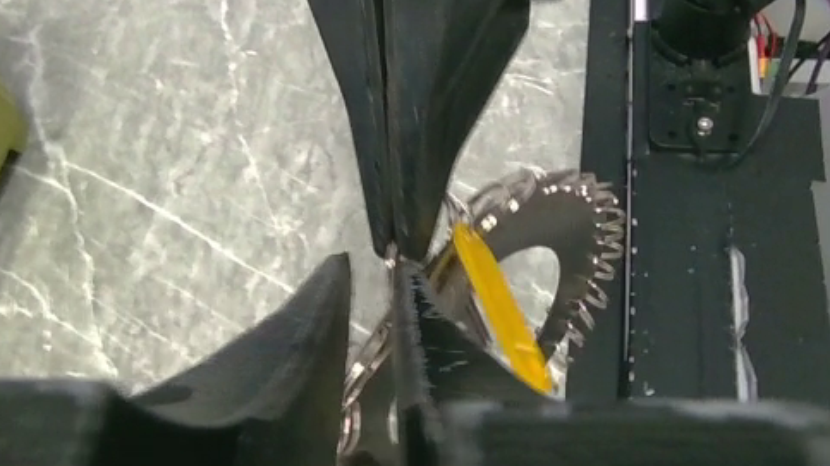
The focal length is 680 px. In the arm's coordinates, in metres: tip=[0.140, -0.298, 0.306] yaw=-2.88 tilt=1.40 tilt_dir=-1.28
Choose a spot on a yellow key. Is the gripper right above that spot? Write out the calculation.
Yellow key: pixel (478, 262)
Where the gripper would land: (470, 463)
Gap right in the picture ~ 0.022 m
Gap up in the picture ~ 0.014 m
Picture right, in the arm's axes = (cos(yaw), sin(yaw)) = (cos(-2.88), sin(-2.88)) = (-0.966, -0.259)
Picture up, in the arm's axes = (-sin(yaw), cos(yaw)) = (0.259, -0.966)
Move = gap right * picture right + gap up * picture up = 0.022 * (-0.966, -0.259) + 0.014 * (0.259, -0.966) = (-0.018, -0.019) m
Target = tip + move = (0.140, -0.298) + (-0.018, -0.019) = (0.122, -0.317) m
Length of the move = sqrt((-0.018)**2 + (-0.019)**2) = 0.026 m
Lined up (within 0.02 m)? 0.026 >= 0.02, so no
